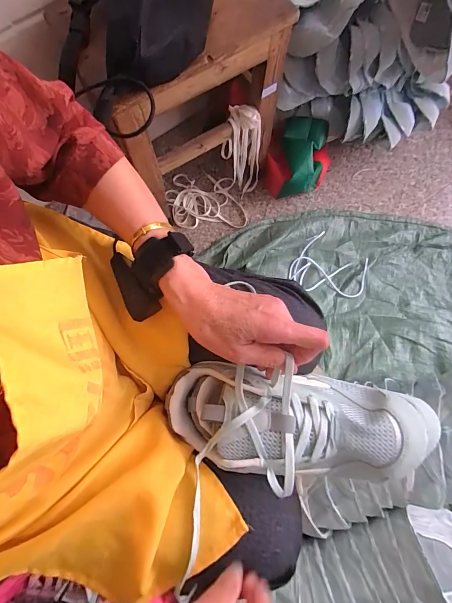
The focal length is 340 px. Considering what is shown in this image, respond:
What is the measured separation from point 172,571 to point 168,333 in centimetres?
22.2

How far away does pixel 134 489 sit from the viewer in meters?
0.322

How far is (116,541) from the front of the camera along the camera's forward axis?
1.063ft

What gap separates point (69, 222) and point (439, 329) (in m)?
0.781

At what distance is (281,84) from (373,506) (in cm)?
82.4

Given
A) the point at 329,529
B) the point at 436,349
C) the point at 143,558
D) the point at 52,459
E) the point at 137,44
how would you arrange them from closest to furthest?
the point at 52,459 → the point at 143,558 → the point at 137,44 → the point at 329,529 → the point at 436,349

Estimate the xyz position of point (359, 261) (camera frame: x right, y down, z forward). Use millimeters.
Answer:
(320, -104, 829)

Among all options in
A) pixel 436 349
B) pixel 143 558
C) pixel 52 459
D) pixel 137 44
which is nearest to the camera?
pixel 52 459

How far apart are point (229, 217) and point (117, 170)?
0.606 meters

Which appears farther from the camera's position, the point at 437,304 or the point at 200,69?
the point at 437,304

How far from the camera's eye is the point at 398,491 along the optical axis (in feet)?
1.934

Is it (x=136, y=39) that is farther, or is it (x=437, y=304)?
(x=437, y=304)

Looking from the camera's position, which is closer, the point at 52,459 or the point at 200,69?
the point at 52,459

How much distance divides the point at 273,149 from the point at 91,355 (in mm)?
772

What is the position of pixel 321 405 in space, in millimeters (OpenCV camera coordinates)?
(92, 100, 344)

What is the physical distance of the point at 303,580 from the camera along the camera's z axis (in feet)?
1.895

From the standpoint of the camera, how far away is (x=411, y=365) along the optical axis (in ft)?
2.479

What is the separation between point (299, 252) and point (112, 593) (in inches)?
27.38

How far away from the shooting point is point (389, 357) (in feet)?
2.502

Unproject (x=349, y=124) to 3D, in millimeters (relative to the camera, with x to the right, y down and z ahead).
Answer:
(283, -419, 773)

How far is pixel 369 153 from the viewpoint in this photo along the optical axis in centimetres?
90.7

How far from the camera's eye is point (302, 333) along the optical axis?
0.981 ft

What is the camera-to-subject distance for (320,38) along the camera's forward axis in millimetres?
594
